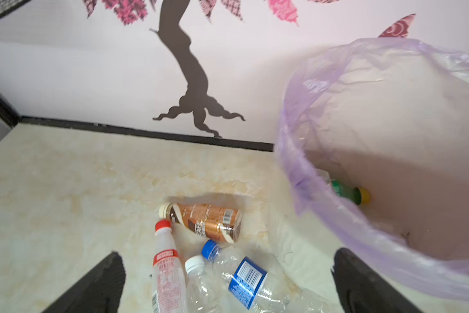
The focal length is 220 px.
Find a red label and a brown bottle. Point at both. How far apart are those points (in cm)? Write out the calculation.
Red label: pixel (171, 253), depth ≈ 37.6 cm
Brown bottle: pixel (214, 222), depth ≈ 38.8 cm
Difference in the image plane ≈ 8.7 cm
Depth difference = 38.8 - 37.6 = 1.2 cm
Total distance = √(difference in the image plane² + depth difference²) = √(8.7² + 1.2²) = 8.8 cm
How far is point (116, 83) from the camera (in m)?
0.541
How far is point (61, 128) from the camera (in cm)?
62.7
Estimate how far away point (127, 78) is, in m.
0.526
